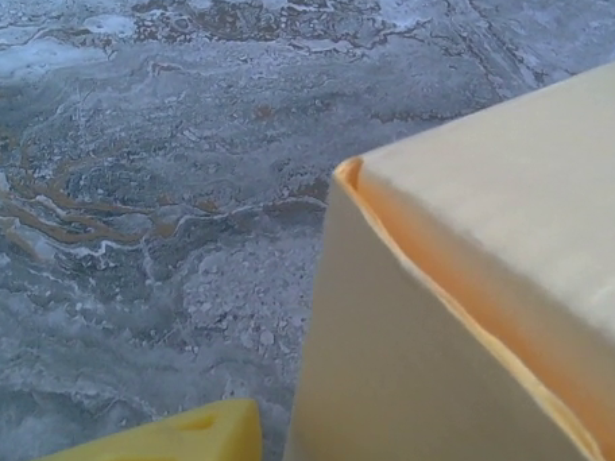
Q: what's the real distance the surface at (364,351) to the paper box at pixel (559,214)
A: approximately 29 mm
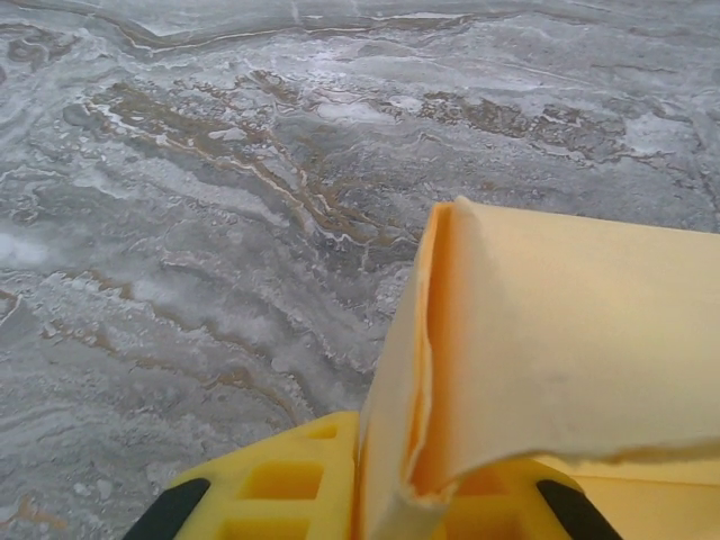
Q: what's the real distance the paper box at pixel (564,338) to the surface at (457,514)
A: approximately 27 mm
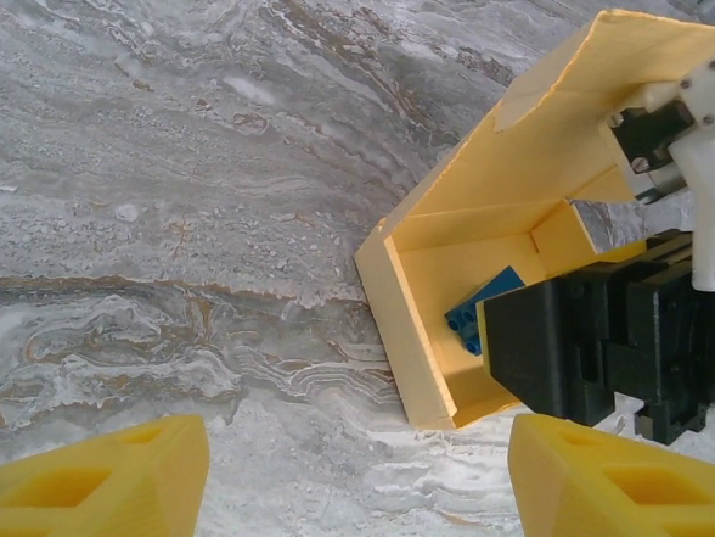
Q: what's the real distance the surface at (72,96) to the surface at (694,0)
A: approximately 805 mm
